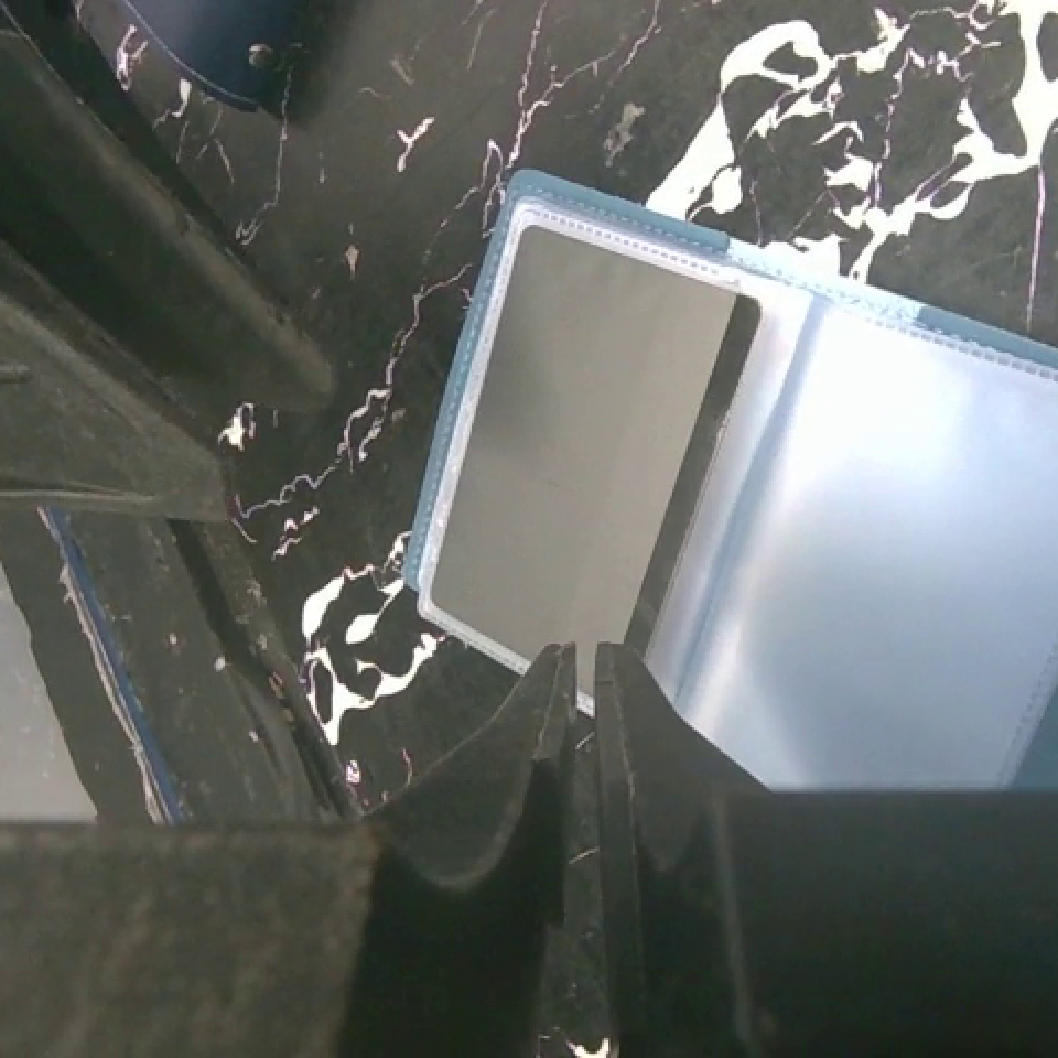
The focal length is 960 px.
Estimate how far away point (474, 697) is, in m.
0.238
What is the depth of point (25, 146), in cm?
16.7
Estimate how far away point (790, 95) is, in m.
0.174
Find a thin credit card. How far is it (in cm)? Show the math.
Location: (618, 353)
Edges: (514, 654), (644, 263)
Apparent span = √((644 - 514)² + (654 - 263)²) = 412 px
Physical span ≈ 8.5 cm
Depth = focal length × physical span / apparent span = 960 × 8.5 / 412 = 19.8 cm
